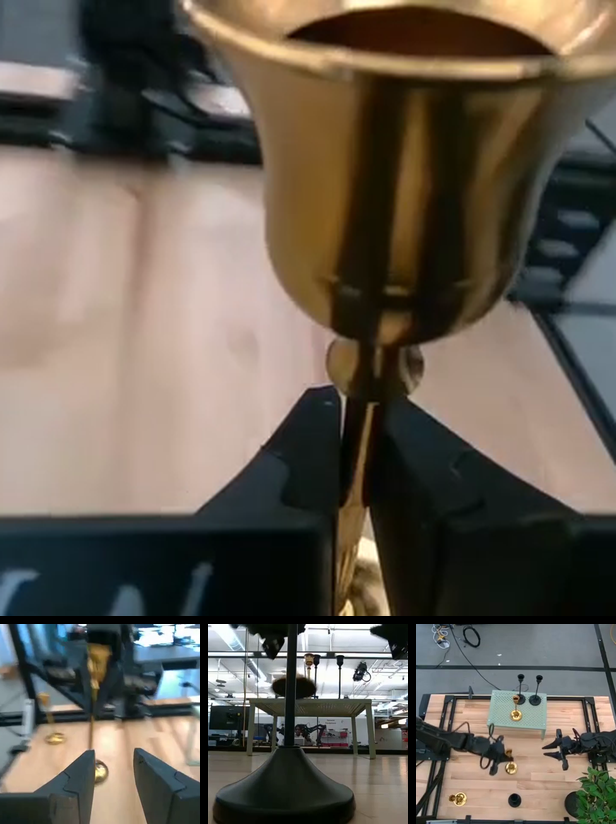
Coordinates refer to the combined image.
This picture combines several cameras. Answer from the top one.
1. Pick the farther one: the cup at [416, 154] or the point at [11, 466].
the point at [11, 466]
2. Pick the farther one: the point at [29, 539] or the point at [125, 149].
the point at [125, 149]
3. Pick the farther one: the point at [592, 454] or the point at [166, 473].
the point at [592, 454]
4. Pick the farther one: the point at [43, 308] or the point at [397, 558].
the point at [43, 308]
